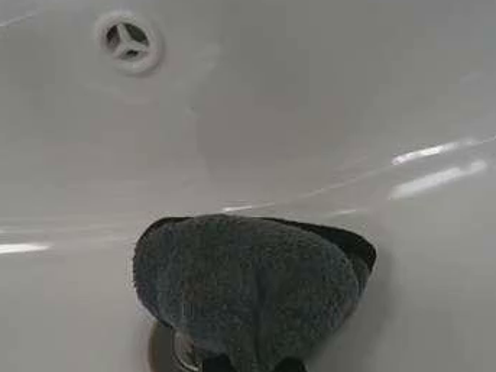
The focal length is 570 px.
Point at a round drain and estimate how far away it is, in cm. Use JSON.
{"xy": [127, 38], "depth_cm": 23.4}
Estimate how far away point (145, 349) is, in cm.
26.6
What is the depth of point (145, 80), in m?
0.245
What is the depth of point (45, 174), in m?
0.284
